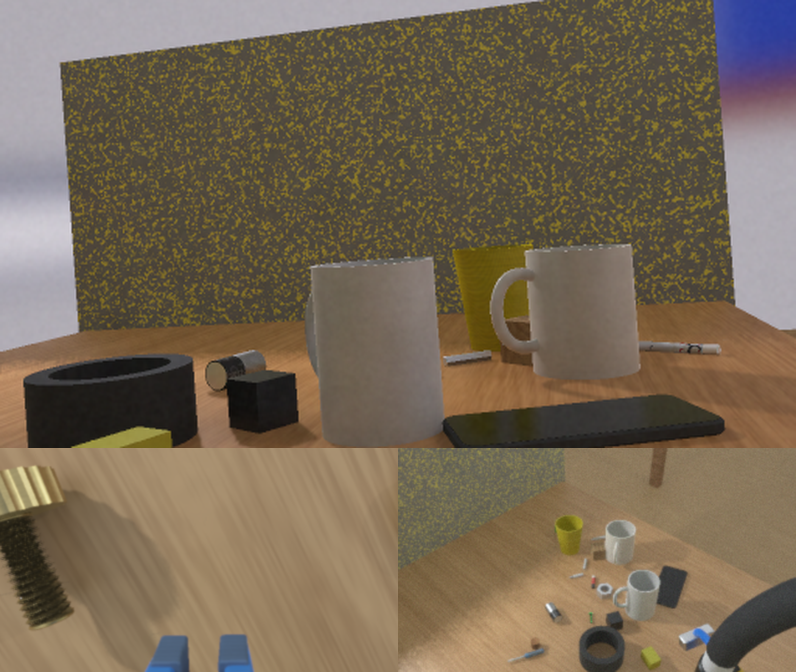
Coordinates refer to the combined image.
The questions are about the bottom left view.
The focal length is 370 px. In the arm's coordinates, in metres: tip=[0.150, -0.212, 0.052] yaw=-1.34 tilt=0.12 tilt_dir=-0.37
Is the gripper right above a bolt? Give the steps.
Bolt: at (19, 540)
Spot straight below the gripper: (206, 599)
Offset right in the picture ≈ -0.076 m
Offset up in the picture ≈ 0.035 m
Picture right, in the arm's axes = (cos(yaw), sin(yaw)) = (cos(-1.34), sin(-1.34)) = (0.229, -0.973)
Picture up, in the arm's axes = (-sin(yaw), cos(yaw)) = (0.973, 0.229)
Move = offset right × picture right + offset up × picture up = -0.076 × (0.229, -0.973) + 0.035 × (0.973, 0.229) = (0.017, 0.082) m
Goal = tip + move = (0.150, -0.212) + (0.017, 0.082) = (0.167, -0.130) m
Length of the move = √(0.017² + 0.082²) = 0.084 m
Lined up (within 0.02 m)? 0.084 ≥ 0.02, so no
